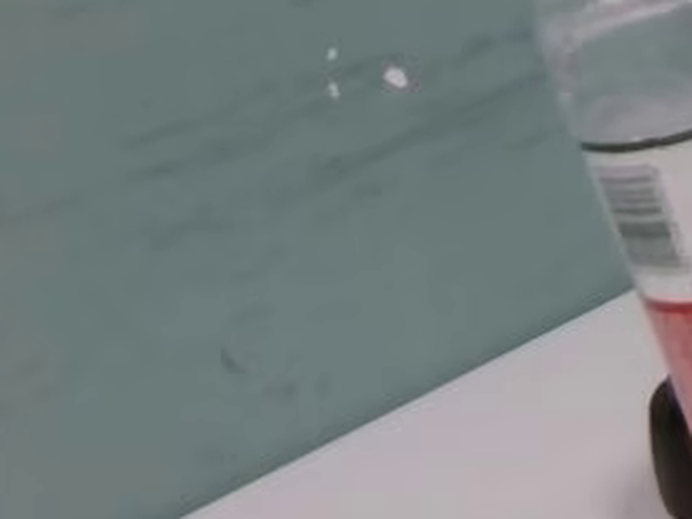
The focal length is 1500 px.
Query: How far is the spot at pixel 201,219 from me, looking through this camera?
Result: 22.9 inches.
Query: Along the viewing direction, how far away is the spot at pixel 99,164?
Result: 22.3 inches.
Query: Next, the distance between the spot at pixel 99,164 and the spot at pixel 224,171.
Result: 1.9 inches.
Query: How much distance separates the camera from the spot at pixel 111,389?
Result: 22.7 inches.
Query: Determine whether the spot at pixel 658,287 or the spot at pixel 465,129 is closer to the camera.
Result: The spot at pixel 658,287.
